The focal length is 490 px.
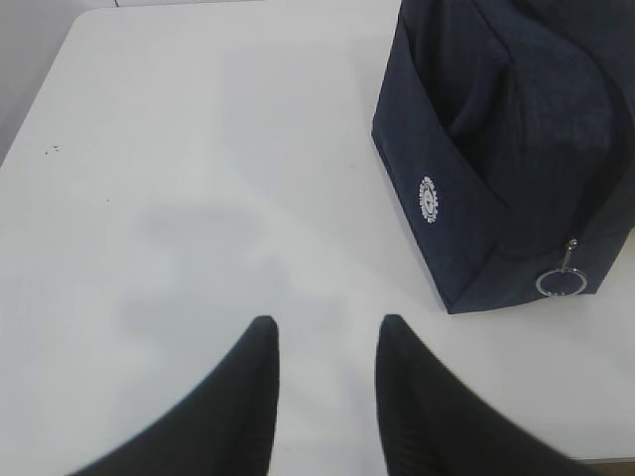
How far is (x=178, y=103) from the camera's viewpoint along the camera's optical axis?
19.37 inches

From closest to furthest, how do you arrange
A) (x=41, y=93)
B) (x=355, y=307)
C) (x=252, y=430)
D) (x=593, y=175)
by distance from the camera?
(x=252, y=430)
(x=593, y=175)
(x=355, y=307)
(x=41, y=93)

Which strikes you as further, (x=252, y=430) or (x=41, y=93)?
(x=41, y=93)

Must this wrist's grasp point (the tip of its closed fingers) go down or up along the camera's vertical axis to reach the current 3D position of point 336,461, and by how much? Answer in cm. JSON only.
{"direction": "down", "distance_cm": 10.4}

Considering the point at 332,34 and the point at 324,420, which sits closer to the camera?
the point at 324,420

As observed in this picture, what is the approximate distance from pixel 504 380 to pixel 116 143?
0.380m

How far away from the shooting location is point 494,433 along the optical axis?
71mm

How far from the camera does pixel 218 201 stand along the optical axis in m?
0.408

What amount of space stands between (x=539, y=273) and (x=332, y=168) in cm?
20.0

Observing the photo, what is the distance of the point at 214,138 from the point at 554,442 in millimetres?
359

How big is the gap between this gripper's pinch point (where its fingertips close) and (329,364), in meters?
0.206

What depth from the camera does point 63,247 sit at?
0.379 m

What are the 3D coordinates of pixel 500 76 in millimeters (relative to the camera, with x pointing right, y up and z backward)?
(89, 73, -244)

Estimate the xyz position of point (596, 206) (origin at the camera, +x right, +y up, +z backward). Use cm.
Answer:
(14.4, 0.9, -25.6)

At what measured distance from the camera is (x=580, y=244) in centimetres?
28.0

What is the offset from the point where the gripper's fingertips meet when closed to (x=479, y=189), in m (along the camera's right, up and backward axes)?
(0.086, 0.051, -0.152)

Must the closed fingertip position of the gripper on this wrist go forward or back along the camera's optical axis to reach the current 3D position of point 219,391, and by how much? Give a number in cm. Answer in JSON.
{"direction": "back", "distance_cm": 3.7}

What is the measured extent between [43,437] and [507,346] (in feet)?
0.964

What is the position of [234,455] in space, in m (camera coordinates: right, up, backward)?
(-0.012, -0.032, -0.068)

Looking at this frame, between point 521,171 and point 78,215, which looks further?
point 78,215

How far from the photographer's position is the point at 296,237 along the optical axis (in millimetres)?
384

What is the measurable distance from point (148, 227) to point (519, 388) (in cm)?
29.3

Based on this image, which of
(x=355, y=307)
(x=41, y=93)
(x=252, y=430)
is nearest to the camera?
(x=252, y=430)

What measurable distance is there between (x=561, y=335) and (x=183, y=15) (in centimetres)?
54.2

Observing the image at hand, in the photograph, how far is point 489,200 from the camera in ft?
0.875

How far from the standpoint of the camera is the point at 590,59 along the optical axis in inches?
9.22

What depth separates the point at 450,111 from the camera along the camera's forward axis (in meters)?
0.299
